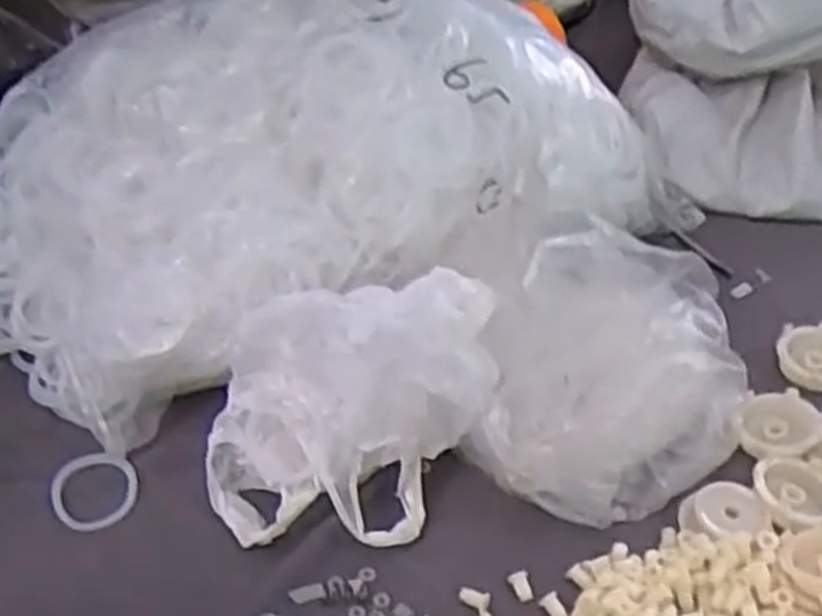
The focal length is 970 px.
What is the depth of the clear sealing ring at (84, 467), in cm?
59.9
